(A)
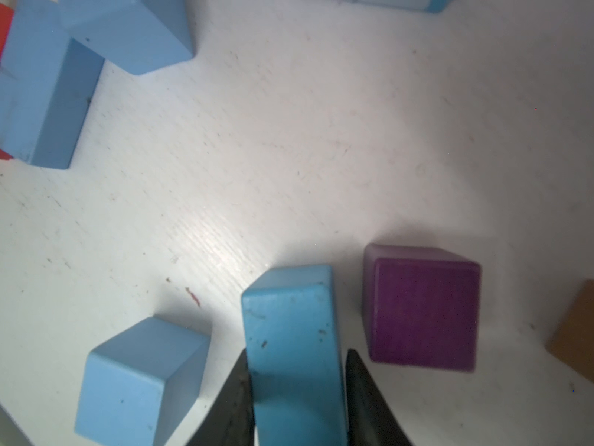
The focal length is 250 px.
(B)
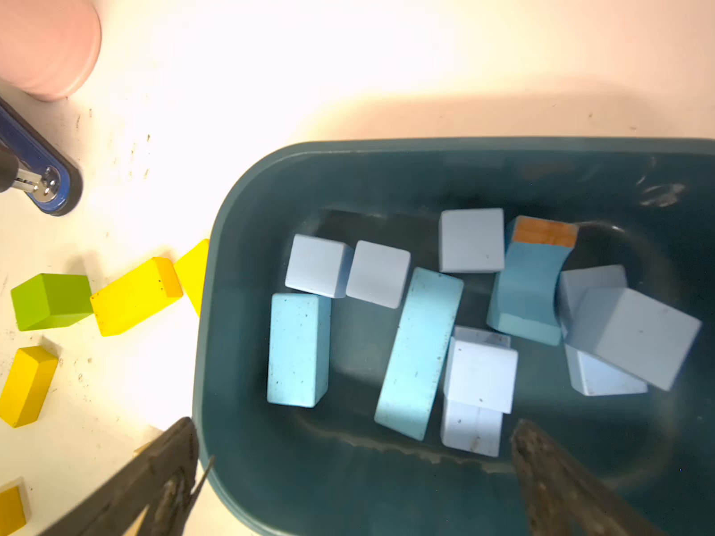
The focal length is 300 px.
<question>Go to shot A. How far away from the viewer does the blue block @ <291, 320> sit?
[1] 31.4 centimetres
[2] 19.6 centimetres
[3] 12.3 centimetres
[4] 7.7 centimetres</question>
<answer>4</answer>
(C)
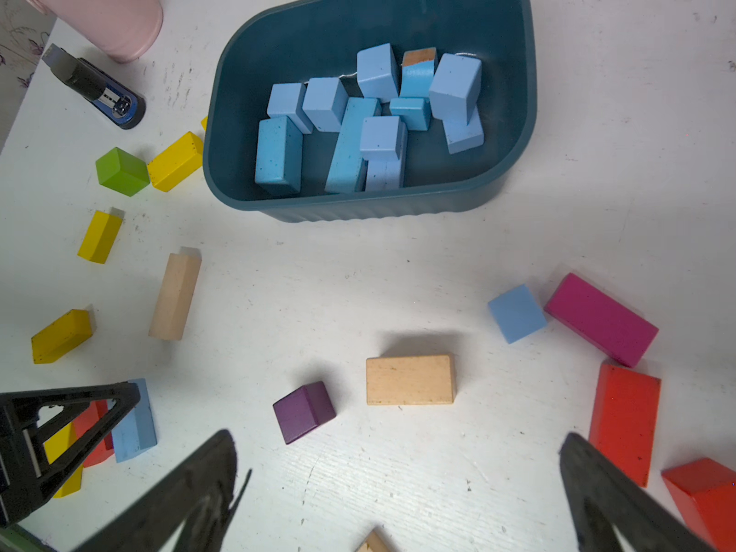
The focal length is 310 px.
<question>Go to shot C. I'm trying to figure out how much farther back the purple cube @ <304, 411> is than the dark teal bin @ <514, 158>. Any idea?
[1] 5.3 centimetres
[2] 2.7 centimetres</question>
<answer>1</answer>
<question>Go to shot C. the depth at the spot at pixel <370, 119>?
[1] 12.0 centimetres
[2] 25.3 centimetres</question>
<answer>2</answer>
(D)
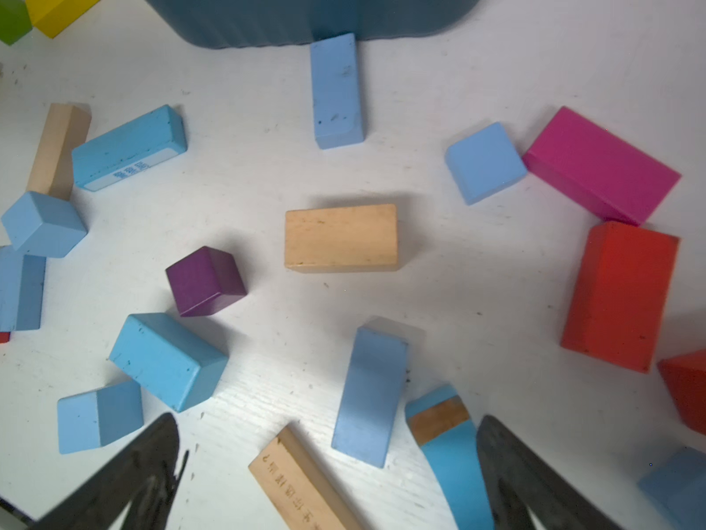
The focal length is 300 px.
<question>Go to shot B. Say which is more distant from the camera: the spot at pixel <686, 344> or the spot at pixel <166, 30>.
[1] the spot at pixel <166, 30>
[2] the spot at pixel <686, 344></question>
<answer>1</answer>
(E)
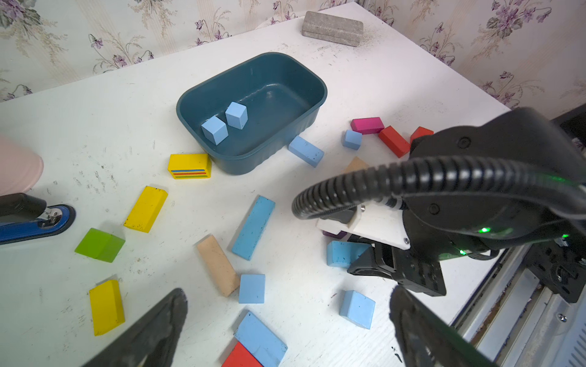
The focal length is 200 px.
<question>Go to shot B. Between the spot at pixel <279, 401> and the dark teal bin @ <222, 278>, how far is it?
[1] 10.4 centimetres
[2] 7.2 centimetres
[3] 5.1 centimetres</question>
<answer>2</answer>
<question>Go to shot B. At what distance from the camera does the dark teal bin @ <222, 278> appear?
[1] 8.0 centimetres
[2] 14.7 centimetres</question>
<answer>2</answer>
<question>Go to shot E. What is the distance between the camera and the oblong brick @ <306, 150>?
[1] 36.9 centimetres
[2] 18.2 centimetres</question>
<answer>1</answer>
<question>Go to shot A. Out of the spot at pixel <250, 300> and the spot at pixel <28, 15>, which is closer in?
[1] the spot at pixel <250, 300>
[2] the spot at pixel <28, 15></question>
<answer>1</answer>
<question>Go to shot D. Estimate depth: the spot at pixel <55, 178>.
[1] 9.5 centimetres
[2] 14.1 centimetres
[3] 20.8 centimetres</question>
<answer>3</answer>
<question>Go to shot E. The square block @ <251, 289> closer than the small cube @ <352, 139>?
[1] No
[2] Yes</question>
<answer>2</answer>
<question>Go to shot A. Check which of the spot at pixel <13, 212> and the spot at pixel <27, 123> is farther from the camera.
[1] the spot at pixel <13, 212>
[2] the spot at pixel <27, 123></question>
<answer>1</answer>
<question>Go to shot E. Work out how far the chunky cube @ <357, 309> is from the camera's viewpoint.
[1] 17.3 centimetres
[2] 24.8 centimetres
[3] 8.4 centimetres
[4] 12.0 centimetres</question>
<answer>2</answer>
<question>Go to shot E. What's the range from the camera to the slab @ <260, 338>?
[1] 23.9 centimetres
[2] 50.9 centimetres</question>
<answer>1</answer>
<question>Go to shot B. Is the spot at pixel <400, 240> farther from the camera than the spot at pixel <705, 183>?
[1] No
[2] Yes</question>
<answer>2</answer>
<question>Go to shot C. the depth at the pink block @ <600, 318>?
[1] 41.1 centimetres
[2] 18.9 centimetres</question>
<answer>2</answer>
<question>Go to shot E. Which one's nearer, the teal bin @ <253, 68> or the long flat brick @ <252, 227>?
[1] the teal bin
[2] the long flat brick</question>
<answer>2</answer>
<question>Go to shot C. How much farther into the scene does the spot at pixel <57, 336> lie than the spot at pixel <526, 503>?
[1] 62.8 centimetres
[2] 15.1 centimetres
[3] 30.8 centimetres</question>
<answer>2</answer>
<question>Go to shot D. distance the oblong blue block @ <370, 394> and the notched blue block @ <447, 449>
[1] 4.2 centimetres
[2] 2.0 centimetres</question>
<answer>1</answer>
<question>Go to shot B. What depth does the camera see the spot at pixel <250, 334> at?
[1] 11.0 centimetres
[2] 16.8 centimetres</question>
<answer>2</answer>
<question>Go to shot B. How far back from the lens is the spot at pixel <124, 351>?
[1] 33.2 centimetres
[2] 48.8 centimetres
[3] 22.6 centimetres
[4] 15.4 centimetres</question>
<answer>3</answer>
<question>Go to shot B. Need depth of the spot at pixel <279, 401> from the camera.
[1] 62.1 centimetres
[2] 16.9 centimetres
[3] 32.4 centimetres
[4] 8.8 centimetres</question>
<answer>2</answer>
